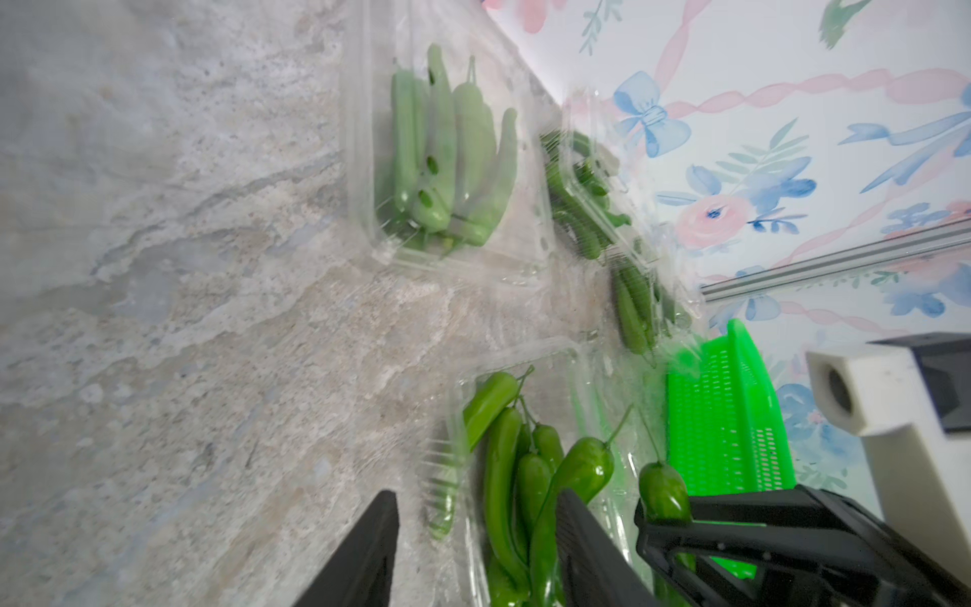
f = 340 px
### What vertical correction in the tool frame aligns the tool tip with the container at column 436, row 213, in centimeters? Return JSON. Count down as positive.
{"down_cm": -5.6}

### How far is the fingertip position from the green basket at column 726, row 428, in centimeters? Return JSON.
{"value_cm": 42.7}

### After a 10 centimetres push forward along its pointing axis, is the end effector still shy of the container at column 436, row 213? Return JSON.
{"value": false}

